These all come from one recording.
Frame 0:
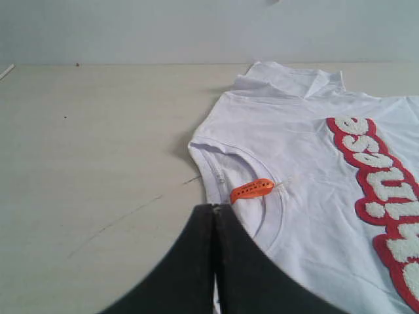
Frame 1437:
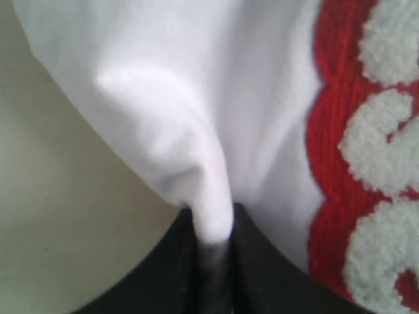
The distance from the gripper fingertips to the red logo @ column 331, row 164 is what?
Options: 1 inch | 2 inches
2 inches

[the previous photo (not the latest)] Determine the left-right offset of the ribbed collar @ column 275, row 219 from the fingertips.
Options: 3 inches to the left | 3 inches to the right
3 inches to the right

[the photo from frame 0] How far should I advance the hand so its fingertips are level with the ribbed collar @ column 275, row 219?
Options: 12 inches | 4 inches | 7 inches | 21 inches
7 inches

